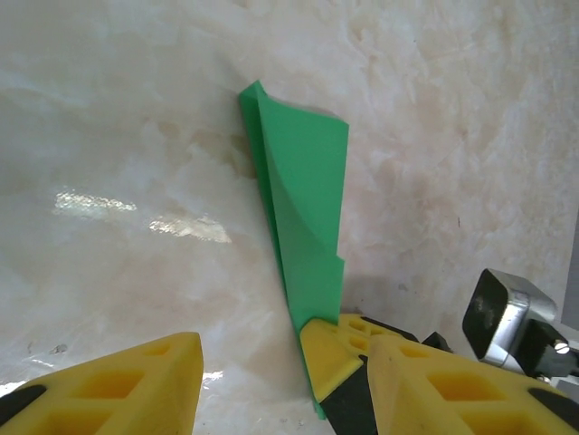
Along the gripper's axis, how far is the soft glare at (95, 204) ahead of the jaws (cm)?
Roughly 6.4 centimeters ahead of the tips.
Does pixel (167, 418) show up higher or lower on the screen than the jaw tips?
In the picture, pixel (167, 418) appears lower than the jaw tips.
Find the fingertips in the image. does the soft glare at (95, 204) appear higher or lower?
The soft glare at (95, 204) is higher in the image.
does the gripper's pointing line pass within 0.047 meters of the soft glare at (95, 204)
no
